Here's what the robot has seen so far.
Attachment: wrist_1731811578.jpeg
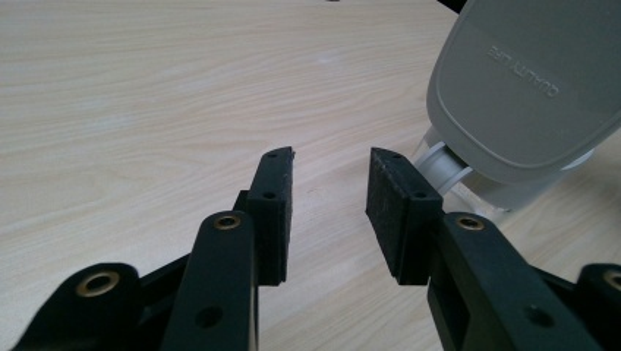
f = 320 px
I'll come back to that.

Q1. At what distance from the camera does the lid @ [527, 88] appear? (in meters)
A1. 0.129m, roughly.

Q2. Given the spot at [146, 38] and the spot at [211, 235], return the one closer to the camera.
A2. the spot at [211, 235]

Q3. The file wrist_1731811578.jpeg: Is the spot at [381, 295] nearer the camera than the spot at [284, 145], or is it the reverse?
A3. The closer one is the spot at [381, 295].

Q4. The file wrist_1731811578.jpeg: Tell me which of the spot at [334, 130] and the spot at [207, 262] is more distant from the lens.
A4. That would be the spot at [334, 130].

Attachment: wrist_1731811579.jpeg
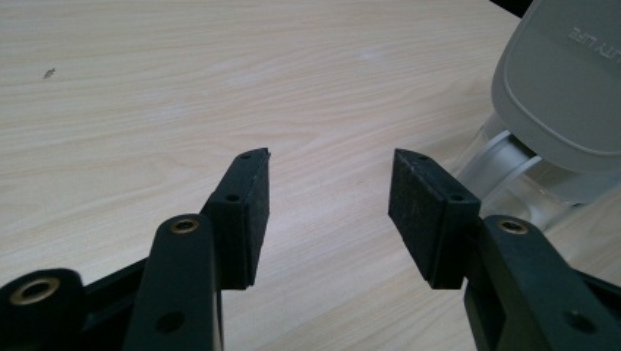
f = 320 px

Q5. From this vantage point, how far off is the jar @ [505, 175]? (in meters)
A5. It's about 0.163m away.

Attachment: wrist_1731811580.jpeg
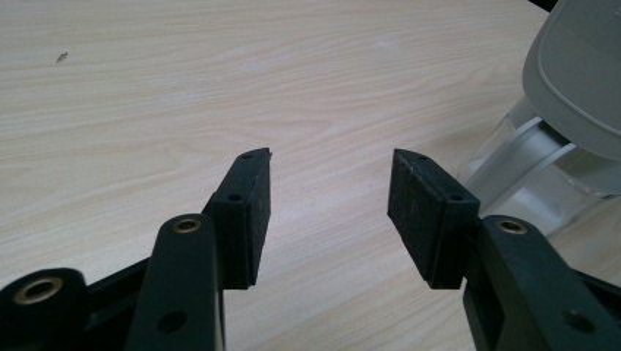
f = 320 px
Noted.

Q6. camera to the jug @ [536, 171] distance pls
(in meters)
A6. Approximately 0.157m.

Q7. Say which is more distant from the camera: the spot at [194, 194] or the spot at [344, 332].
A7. It's the spot at [194, 194].

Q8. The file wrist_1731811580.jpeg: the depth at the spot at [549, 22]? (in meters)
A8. 0.142m or so.

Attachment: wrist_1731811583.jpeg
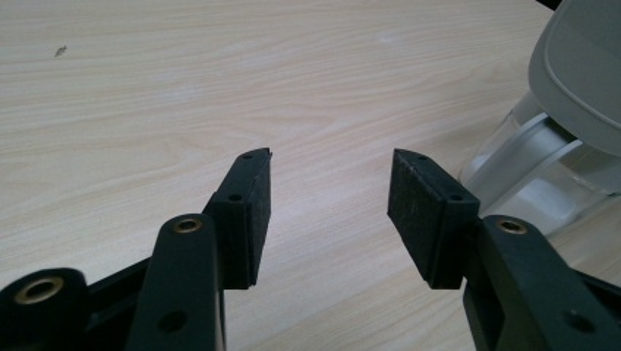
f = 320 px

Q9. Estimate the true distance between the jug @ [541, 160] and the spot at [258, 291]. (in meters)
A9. Roughly 0.158m.

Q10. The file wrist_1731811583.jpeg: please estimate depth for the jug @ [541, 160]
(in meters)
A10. It's about 0.154m away.

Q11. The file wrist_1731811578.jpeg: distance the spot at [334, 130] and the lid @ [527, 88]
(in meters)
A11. Somewhere around 0.185m.

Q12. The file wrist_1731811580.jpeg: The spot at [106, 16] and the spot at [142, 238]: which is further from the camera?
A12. The spot at [106, 16] is deeper.

